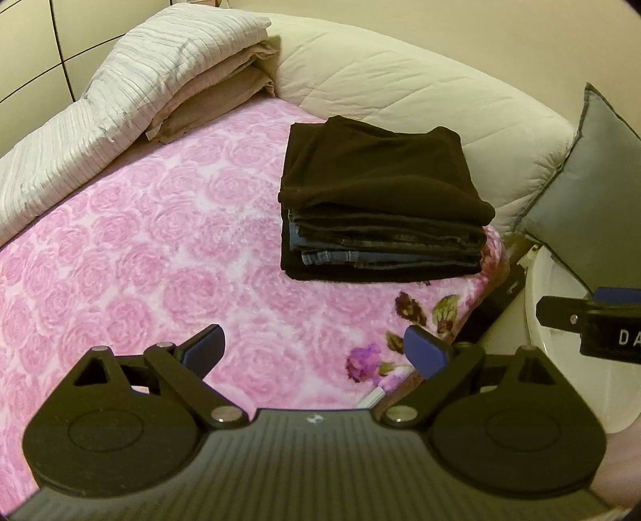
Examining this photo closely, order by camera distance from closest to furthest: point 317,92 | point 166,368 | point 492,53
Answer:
point 166,368, point 492,53, point 317,92

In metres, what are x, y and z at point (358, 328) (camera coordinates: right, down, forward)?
(0.061, 0.099, 0.424)

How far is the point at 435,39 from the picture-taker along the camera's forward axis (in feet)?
2.026

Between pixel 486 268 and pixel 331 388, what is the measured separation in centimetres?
36.7

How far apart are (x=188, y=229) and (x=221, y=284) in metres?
0.162

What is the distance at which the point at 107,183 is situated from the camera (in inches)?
24.64

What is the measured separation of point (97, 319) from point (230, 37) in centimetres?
79.6

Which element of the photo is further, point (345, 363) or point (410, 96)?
point (410, 96)

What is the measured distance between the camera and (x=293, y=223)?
1.475 feet

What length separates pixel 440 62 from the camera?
558mm

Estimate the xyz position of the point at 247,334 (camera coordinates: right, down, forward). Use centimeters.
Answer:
(-9.9, 10.8, 41.5)

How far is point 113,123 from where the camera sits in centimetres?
59.8

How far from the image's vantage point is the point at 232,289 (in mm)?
464

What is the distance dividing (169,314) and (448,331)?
0.444m

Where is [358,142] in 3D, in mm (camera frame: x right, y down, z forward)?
(69, -191, 460)

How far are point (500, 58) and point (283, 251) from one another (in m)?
0.719

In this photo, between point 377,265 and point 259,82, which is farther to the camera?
point 259,82

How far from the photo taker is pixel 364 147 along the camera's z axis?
459 millimetres

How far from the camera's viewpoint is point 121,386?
2.48 inches

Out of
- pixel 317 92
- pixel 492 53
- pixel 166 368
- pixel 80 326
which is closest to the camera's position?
pixel 166 368

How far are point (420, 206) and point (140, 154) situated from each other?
2.462 feet

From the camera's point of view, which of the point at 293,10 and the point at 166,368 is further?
the point at 293,10

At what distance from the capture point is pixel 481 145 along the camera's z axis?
53.2cm
